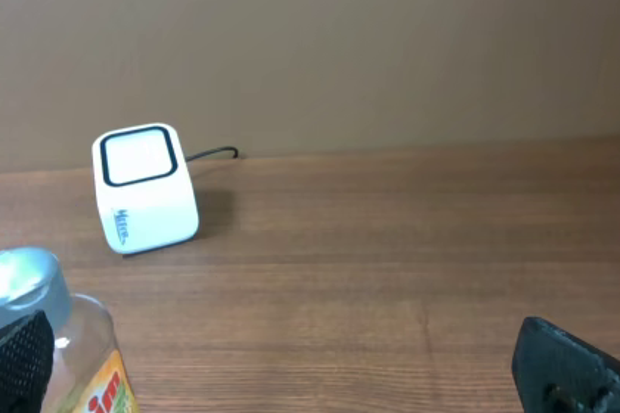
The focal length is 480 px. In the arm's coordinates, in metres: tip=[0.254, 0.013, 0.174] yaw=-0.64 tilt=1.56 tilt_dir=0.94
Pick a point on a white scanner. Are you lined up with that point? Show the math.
White scanner: at (148, 211)
Where the gripper would land if lowered straight down: below the image
Gap right in the image ≈ -0.143 m
Gap up in the image ≈ 0.315 m
Image right, in the arm's axes = (cos(yaw), sin(yaw)) = (cos(-0.64), sin(-0.64)) = (0.802, -0.597)
Image up, in the arm's axes = (-sin(yaw), cos(yaw)) = (0.597, 0.802)
Move = gap right × image right + gap up × image up = -0.143 × (0.802, -0.597) + 0.315 × (0.597, 0.802) = (0.073, 0.338) m
New position = tip + move = (0.254, 0.013) + (0.073, 0.338) = (0.327, 0.351) m
Length of the move = √(0.073² + 0.338²) = 0.346 m
Lined up (within 0.02 m)? 0.346 ≥ 0.02, so no
